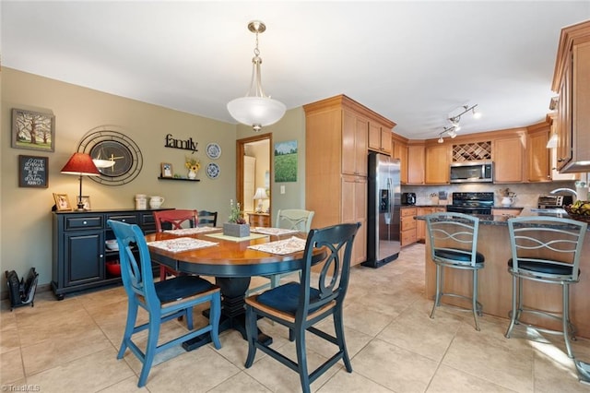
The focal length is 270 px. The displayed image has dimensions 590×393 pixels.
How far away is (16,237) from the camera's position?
2869mm

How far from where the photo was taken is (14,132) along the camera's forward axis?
2.84 metres

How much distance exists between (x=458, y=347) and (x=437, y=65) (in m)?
2.55

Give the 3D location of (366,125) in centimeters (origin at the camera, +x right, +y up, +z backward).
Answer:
(111, 111, -421)

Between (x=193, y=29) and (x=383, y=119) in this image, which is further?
(x=383, y=119)

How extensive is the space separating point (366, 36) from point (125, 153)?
3269 mm

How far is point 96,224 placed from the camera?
303 centimetres

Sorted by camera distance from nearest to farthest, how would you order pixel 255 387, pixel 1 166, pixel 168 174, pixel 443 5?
pixel 255 387 < pixel 443 5 < pixel 1 166 < pixel 168 174

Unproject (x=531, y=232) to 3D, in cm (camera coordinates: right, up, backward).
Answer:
(208, -32, -238)

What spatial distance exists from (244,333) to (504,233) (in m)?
2.50

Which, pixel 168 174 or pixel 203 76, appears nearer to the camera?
pixel 203 76

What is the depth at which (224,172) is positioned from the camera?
481 cm

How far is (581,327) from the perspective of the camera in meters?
2.18

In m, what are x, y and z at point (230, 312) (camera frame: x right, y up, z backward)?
(-0.54, -0.97, -2.26)

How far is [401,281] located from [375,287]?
455 millimetres

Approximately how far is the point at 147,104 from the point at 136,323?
2914 millimetres

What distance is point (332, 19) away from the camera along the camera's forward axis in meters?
2.05

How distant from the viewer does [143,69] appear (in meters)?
2.85

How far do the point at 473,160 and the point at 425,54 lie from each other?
13.7 ft

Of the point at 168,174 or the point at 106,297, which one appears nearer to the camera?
the point at 106,297

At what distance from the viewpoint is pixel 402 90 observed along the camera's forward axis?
3373 mm

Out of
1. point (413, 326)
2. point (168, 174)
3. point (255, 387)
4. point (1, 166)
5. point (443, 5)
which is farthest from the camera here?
point (168, 174)

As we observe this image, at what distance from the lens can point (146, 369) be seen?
62.2 inches
